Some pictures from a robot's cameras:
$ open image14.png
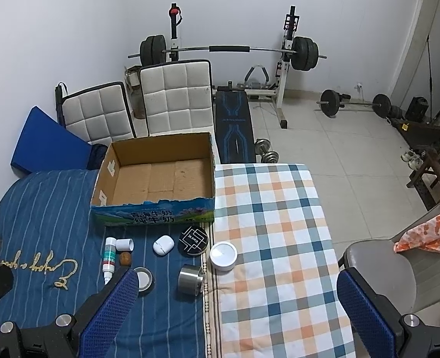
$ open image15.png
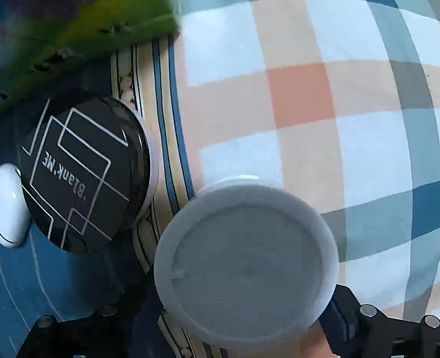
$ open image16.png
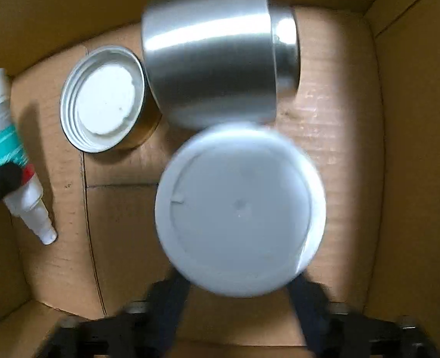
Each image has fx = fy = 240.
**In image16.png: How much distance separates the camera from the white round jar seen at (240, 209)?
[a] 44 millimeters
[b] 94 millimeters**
b

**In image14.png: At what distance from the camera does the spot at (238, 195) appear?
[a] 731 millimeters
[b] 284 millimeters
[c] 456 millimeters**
a

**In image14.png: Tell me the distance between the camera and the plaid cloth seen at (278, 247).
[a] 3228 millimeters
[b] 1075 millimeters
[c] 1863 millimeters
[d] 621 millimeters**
d

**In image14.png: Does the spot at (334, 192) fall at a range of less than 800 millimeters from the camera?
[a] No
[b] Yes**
a

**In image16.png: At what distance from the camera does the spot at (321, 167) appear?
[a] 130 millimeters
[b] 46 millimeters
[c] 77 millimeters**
a

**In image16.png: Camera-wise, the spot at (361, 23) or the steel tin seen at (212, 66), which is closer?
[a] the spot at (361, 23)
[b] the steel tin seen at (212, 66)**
b

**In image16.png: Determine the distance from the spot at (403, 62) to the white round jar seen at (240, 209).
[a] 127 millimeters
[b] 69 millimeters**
a

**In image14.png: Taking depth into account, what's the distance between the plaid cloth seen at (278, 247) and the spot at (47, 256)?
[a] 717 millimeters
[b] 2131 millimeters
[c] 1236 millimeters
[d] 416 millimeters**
a

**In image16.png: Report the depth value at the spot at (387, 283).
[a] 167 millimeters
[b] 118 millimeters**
b

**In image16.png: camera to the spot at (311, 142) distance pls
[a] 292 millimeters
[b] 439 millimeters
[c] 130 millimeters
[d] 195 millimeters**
c

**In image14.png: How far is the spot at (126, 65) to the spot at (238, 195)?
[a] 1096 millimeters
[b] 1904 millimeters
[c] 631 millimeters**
b

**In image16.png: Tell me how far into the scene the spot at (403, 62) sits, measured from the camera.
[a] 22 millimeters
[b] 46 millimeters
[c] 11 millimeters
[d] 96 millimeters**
d

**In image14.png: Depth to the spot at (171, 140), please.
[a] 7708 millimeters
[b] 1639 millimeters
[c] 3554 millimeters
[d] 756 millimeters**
d

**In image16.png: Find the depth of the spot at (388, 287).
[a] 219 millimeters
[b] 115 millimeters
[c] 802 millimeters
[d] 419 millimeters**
b

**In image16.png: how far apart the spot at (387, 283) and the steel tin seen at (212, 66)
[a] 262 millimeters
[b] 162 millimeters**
b

